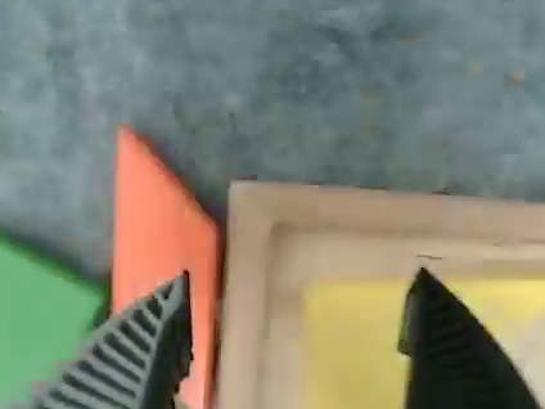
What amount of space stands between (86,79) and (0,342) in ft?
0.222

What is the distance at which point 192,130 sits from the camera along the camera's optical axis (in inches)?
5.85

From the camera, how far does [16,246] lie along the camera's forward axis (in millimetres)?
142

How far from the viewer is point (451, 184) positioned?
15.8cm

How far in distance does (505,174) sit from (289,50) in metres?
0.067

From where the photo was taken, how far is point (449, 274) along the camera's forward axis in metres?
0.158

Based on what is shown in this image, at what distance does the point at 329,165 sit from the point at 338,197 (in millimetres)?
12

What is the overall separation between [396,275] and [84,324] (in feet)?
0.267

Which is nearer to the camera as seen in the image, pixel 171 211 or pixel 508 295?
pixel 171 211

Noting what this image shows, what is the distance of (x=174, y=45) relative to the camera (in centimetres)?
14.6

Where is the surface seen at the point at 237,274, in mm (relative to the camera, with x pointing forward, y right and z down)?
(143, -9, 17)

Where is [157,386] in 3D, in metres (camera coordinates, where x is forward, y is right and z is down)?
(0.095, -0.019, 0.030)

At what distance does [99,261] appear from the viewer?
0.486 ft

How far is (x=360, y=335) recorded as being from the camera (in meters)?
0.155

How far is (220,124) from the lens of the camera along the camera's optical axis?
0.149 meters

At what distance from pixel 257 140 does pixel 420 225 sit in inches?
1.86

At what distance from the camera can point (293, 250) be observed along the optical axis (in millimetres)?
153

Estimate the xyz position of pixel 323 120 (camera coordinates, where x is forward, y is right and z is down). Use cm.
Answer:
(15.2, 1.3, -2.2)

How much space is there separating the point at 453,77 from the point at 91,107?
0.094 m
